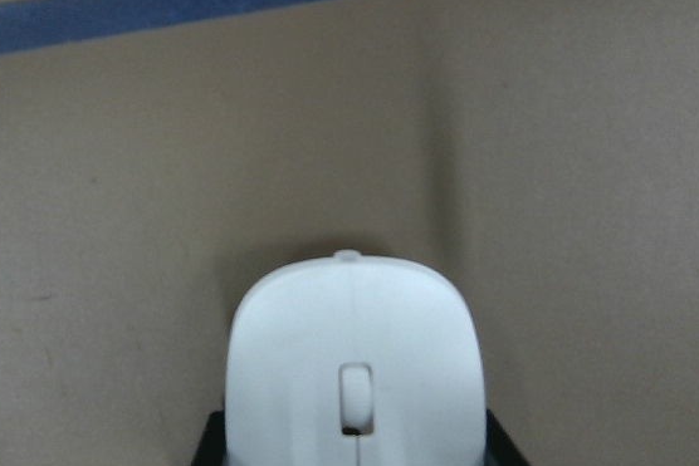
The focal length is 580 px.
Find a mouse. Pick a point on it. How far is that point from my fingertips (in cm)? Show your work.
Where the fingertips would meet: at (350, 442), depth ~ 16.0 cm
Mouse: at (355, 384), depth ~ 12.6 cm
Forward = object depth - fingertip depth = 12.6 - 16.0 = -3.4 cm
Right of the fingertips ~ -0.1 cm
Down from the fingertips ~ -2.5 cm
Total distance = sqrt(forward**2 + right**2 + down**2) = sqrt((-3.4)**2 + (-0.1)**2 + (-2.5)**2) = 4.2 cm
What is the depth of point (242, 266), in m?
0.139
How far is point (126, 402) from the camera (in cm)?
14.9
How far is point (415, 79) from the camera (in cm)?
12.7
